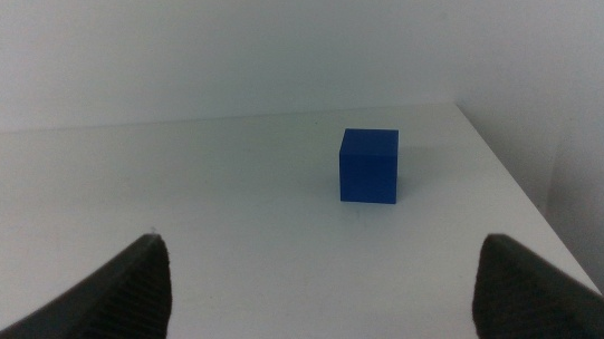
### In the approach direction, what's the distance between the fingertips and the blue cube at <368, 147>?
Estimated 319 mm.

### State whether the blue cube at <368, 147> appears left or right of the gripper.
Easy: right.

